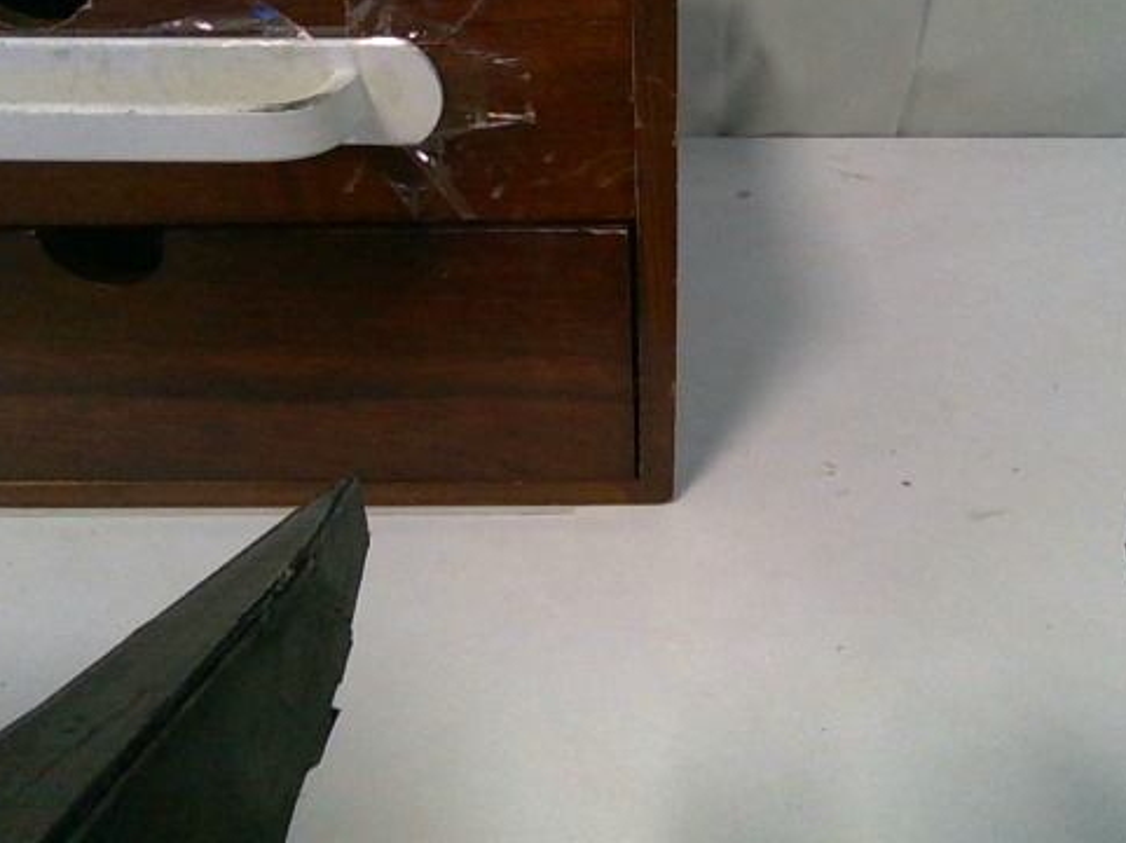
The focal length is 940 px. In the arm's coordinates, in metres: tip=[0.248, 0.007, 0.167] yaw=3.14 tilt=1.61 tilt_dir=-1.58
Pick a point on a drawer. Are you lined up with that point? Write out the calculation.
Drawer: pixel (539, 36)
Where the gripper would land, going straight down: below the picture
Offset right in the picture ≈ -0.038 m
Offset up in the picture ≈ 0.175 m
Picture right, in the arm's axes = (cos(yaw), sin(yaw)) = (cos(3.14), sin(3.14)) = (-1.000, 0.002)
Picture up, in the arm's axes = (-sin(yaw), cos(yaw)) = (-0.002, -1.000)
Move = offset right × picture right + offset up × picture up = -0.038 × (-1.000, 0.002) + 0.175 × (-0.002, -1.000) = (0.038, -0.175) m
New position = tip + move = (0.248, 0.007) + (0.038, -0.175) = (0.286, -0.168) m
Length of the move = √(0.038² + (-0.175)²) = 0.179 m
Lined up (within 0.02 m)? 0.179 ≥ 0.02, so no
